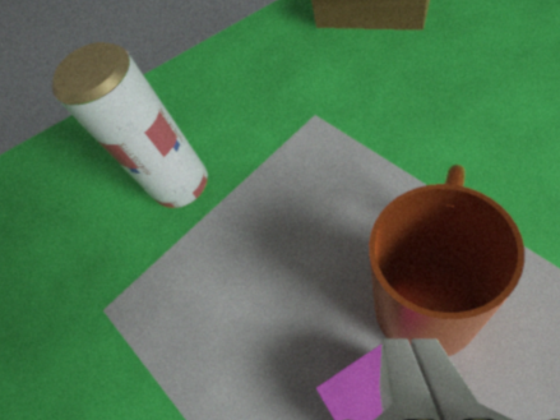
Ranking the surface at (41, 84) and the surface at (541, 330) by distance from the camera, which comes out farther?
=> surface at (41, 84)
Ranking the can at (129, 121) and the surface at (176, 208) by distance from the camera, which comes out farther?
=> surface at (176, 208)
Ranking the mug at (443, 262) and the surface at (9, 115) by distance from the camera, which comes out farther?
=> surface at (9, 115)
